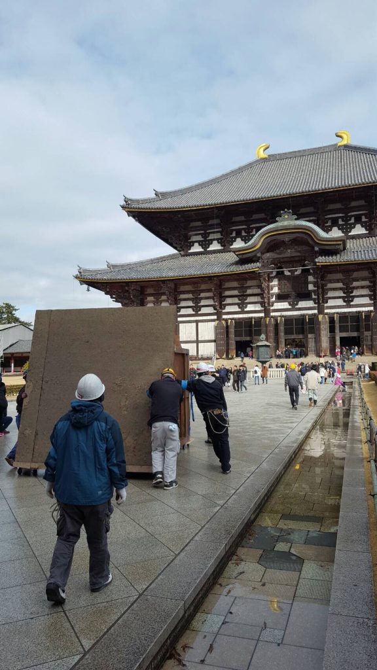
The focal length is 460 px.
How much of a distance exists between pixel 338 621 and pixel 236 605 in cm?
78

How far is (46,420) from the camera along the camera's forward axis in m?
6.79

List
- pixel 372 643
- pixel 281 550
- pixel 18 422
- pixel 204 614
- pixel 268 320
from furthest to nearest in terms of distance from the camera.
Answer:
pixel 268 320, pixel 18 422, pixel 281 550, pixel 204 614, pixel 372 643

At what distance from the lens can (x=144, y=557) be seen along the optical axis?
3859 mm

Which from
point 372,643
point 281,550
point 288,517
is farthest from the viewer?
point 288,517

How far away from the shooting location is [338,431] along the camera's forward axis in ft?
37.6

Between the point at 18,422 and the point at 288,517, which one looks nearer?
the point at 288,517

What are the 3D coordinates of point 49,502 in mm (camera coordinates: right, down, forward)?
(-1669, 2014, 5465)

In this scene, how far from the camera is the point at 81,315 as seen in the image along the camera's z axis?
285 inches

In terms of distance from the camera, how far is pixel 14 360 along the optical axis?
50.2 metres

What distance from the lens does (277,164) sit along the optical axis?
136 ft

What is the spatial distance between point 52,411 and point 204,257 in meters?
30.5

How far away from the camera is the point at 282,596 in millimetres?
3486

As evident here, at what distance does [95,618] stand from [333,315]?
30.7 m

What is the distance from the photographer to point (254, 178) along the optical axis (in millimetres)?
39469

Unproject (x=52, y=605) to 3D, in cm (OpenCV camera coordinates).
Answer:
(-94, 187, 315)

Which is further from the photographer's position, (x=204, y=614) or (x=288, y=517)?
(x=288, y=517)

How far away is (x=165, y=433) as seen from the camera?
19.7 feet

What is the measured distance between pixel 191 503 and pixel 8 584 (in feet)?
7.67

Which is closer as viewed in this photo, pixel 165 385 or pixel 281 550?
pixel 281 550

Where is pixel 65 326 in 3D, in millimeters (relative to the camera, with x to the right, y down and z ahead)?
(-1951, -130, 7242)

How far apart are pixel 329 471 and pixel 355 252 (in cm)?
2523

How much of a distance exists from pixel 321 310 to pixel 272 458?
83.5ft
